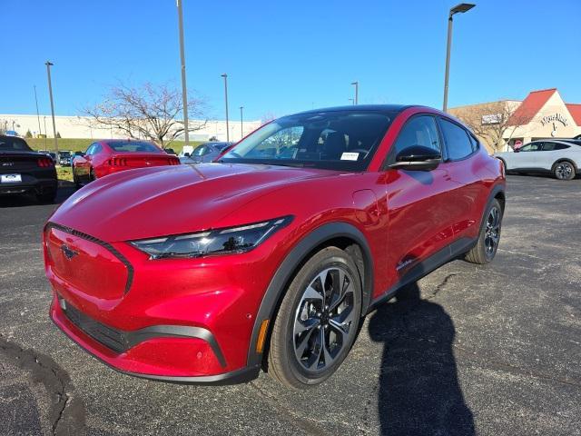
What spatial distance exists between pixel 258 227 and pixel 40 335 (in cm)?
202

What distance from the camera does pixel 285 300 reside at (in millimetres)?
2039

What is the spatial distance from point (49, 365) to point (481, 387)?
255 cm

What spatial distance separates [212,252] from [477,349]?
2.00 m

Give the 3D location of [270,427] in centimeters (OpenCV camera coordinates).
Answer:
(-9, 101, 199)

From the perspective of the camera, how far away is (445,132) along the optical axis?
382 centimetres

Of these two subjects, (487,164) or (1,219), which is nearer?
(487,164)

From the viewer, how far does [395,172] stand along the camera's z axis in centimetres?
280

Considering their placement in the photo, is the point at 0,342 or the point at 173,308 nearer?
the point at 173,308

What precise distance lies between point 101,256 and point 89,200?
604 millimetres

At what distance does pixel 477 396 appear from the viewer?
2.24 meters

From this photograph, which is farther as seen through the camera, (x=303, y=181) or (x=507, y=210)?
(x=507, y=210)

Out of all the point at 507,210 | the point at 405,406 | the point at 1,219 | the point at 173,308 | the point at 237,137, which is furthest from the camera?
the point at 237,137

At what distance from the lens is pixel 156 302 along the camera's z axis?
5.92 feet

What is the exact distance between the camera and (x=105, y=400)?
218cm

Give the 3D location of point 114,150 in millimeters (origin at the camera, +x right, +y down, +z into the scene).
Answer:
(-4196, -1615, 9867)

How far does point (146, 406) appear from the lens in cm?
213

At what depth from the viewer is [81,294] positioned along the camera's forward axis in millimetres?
2045

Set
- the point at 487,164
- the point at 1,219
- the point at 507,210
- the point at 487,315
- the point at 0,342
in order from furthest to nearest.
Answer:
the point at 507,210
the point at 1,219
the point at 487,164
the point at 487,315
the point at 0,342

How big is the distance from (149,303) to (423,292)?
2704mm

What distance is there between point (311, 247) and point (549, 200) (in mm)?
10420

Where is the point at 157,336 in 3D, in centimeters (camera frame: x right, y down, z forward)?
(-58, 52, 181)

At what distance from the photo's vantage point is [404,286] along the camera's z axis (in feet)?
9.71
